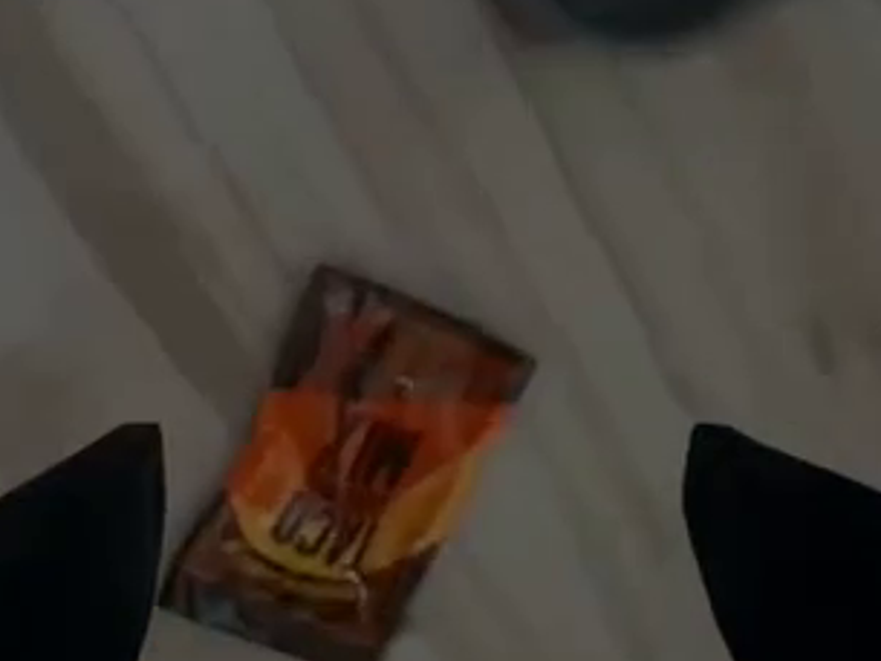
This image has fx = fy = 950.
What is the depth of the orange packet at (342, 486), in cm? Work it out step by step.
Actual size ≈ 12.3 cm
Edges: (267, 643), (430, 305)
Size in pixels = sqrt((430 - 267)^2 + (643 - 305)^2) = 375 px
Distance = focal length * actual size / size in pixels = 950 * 12.3 / 375 = 31.2 cm
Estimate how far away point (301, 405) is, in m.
0.29
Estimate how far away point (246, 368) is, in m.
0.30
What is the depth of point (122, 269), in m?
0.29
